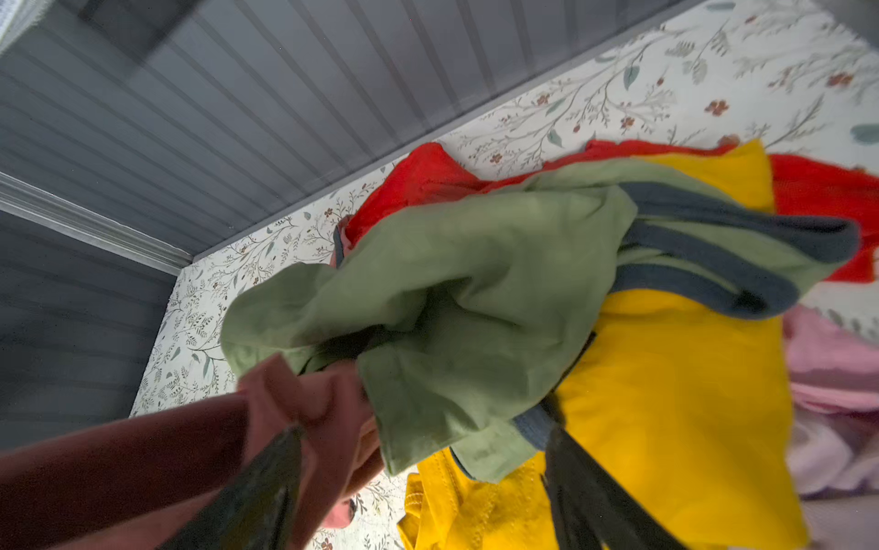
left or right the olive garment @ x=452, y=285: Right.
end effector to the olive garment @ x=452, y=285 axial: 9 cm.
